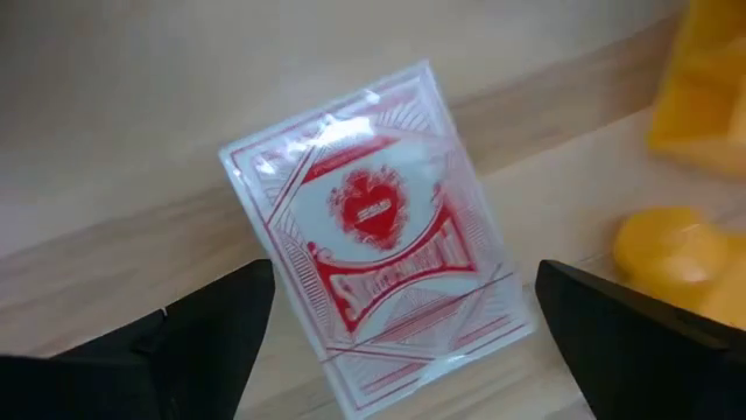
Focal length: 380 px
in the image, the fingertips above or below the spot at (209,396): above
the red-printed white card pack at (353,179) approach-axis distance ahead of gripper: 6 millimeters
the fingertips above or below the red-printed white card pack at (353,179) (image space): below
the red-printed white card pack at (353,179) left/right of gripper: left
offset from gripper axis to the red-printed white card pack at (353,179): left by 16 millimeters / up by 28 millimeters
